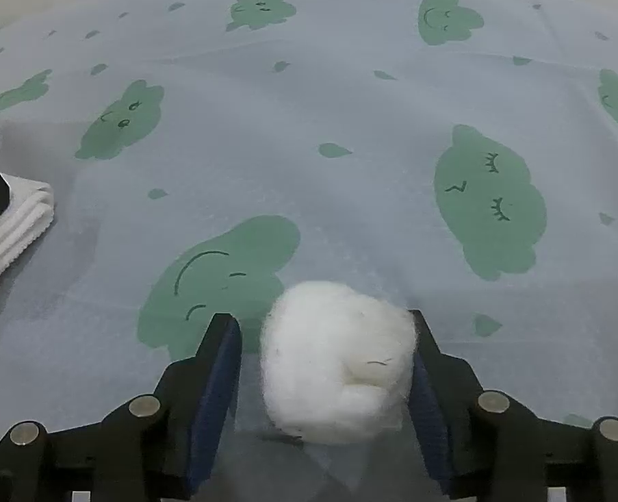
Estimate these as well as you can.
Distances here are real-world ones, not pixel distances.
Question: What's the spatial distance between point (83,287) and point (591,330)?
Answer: 18.3 cm

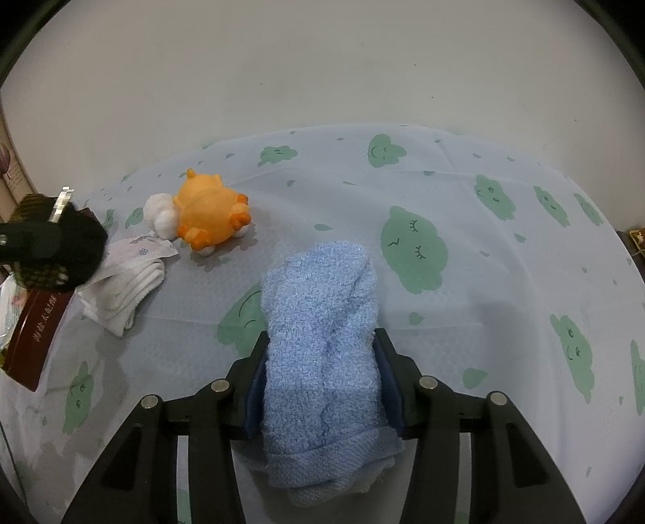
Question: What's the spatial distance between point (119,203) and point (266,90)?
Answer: 28.3 cm

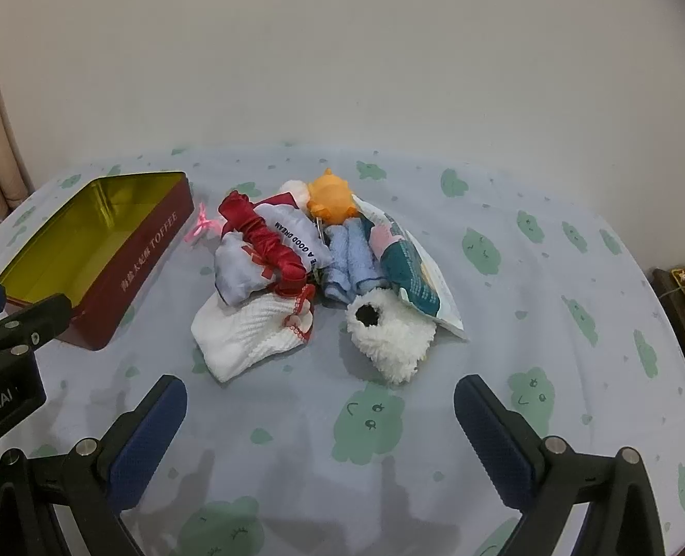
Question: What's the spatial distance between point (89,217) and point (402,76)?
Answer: 50.4 cm

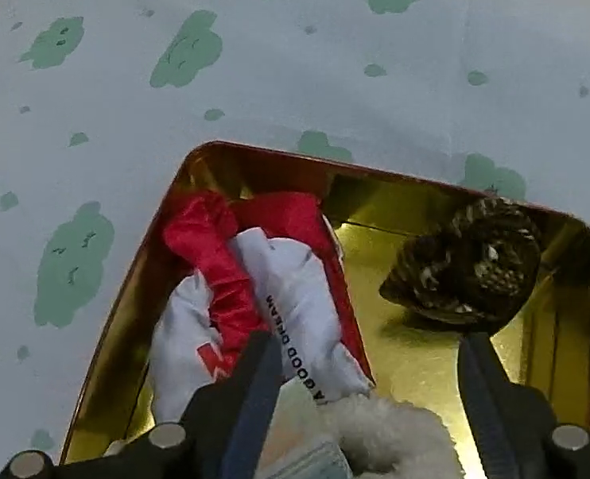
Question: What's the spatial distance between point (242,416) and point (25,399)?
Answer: 17.8 cm

